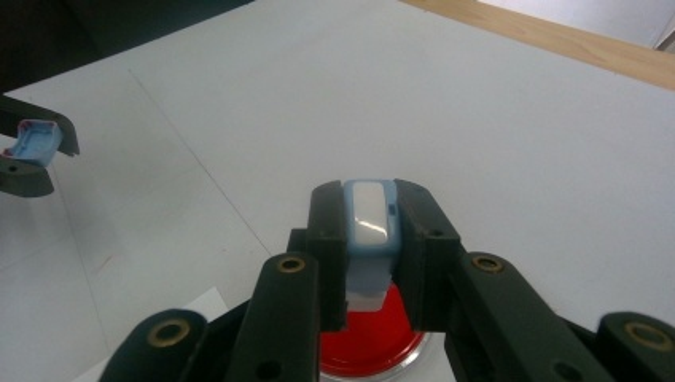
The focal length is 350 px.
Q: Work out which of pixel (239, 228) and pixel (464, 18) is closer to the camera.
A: Pixel (239, 228), by the look of it.
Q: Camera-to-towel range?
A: I can't spot any towel.
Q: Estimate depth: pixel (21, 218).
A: Estimated at 0.240 m.
